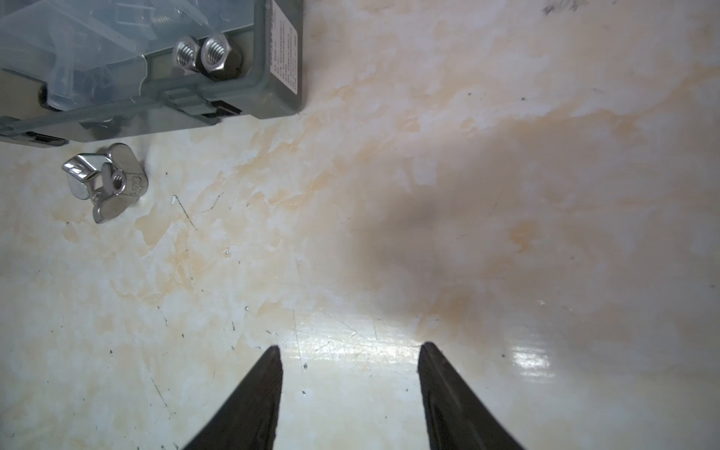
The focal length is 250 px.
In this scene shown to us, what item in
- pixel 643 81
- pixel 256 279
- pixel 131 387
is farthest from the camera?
pixel 131 387

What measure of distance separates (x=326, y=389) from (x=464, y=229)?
0.12 metres

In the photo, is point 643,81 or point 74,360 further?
point 74,360

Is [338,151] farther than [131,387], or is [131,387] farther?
[131,387]

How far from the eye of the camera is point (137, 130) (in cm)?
19.2

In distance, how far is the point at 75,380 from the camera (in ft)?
0.78

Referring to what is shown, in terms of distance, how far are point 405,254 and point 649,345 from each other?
0.361ft

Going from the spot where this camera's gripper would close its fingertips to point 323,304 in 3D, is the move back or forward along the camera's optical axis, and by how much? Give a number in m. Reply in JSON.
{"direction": "forward", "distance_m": 0.064}

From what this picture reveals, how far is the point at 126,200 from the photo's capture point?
205 millimetres

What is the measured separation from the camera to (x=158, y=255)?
206 mm

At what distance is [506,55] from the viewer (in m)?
0.13

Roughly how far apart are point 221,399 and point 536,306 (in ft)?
0.69

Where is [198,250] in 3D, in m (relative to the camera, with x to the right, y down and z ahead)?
(-0.118, 0.022, 0.193)

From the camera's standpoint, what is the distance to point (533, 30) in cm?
12.5

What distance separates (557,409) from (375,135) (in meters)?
0.16

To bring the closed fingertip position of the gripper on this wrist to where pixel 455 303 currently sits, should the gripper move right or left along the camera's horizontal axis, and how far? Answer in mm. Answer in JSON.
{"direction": "right", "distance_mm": 54}

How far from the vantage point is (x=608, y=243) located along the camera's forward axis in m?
0.12

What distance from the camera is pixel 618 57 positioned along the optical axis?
0.12 meters

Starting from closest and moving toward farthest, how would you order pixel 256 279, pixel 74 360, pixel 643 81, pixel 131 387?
pixel 643 81 < pixel 256 279 < pixel 131 387 < pixel 74 360

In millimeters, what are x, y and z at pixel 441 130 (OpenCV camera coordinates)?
(49, -45, 138)

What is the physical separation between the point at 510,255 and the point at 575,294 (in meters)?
0.03

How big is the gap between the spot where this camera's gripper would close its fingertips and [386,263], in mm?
61

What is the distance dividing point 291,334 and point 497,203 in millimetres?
144

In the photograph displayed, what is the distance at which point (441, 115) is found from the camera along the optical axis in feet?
0.45

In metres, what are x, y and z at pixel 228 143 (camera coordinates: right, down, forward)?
(-0.091, -0.052, 0.184)

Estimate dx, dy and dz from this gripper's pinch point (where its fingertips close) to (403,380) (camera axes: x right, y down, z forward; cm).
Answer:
(2.8, 3.4, 4.8)

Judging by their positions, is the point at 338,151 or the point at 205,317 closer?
the point at 338,151
